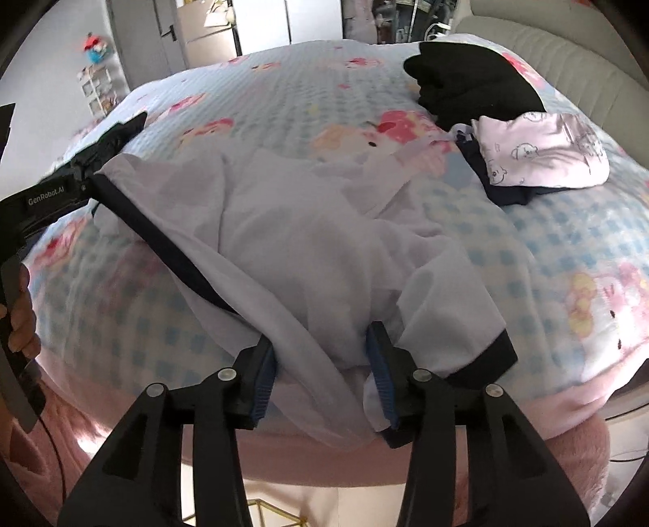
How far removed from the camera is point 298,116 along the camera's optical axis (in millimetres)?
353

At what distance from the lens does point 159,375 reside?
139 mm

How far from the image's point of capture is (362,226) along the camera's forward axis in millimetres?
122

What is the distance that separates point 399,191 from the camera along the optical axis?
0.575ft

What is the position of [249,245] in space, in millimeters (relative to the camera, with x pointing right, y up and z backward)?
(-39, 9, -127)

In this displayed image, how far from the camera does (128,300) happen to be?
0.170m

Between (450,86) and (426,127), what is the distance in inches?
3.76

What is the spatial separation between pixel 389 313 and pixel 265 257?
0.067m

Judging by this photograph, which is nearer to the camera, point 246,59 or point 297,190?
point 297,190

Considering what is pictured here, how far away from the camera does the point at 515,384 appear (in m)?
0.107

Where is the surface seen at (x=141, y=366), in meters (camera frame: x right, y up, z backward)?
(-0.139, -0.080, -0.142)

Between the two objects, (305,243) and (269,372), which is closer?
(269,372)

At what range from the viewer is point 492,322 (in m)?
0.089

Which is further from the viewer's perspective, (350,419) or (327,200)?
(327,200)

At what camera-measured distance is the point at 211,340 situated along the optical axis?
0.507 feet

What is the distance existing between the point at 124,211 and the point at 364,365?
0.177 meters

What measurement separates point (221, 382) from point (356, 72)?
0.740m

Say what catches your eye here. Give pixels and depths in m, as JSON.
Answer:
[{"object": "white shirt", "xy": [292, 227], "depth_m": 0.124}, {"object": "folded black garment", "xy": [475, 89], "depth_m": 0.265}]
